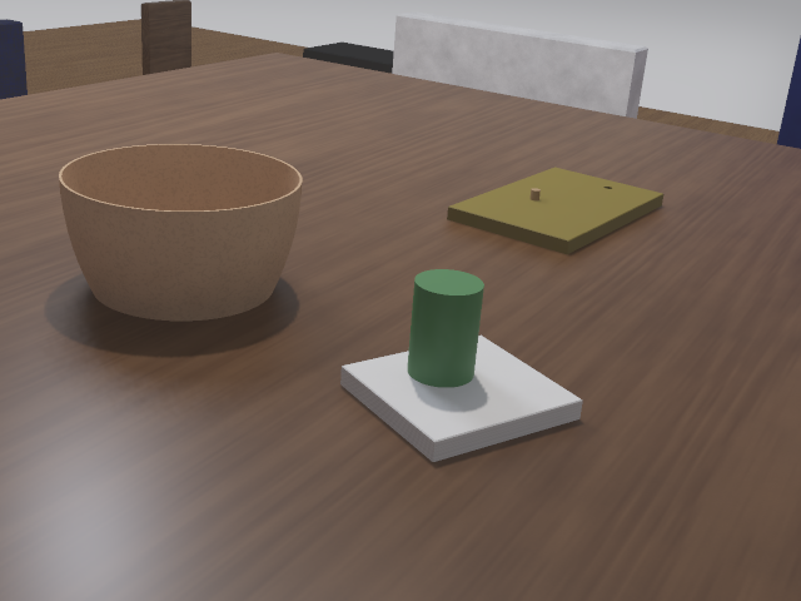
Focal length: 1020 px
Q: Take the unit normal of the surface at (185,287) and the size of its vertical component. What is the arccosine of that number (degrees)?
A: 74
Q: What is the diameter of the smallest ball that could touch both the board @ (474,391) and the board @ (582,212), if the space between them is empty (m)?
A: 0.162
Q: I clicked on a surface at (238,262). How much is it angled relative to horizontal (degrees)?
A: 78
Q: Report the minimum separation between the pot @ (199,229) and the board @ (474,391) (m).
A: 0.081
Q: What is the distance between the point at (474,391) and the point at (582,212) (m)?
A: 0.282
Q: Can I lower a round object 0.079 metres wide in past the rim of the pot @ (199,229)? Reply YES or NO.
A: YES
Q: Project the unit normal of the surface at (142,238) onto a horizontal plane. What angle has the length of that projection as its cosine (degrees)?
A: 5
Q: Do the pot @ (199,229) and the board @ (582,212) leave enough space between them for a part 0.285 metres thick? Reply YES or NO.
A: NO
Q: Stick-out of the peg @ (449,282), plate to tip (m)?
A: 0.043
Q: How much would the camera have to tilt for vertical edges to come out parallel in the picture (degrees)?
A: 23
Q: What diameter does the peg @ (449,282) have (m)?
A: 0.029
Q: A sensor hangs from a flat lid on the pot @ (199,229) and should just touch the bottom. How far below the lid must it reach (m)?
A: 0.056
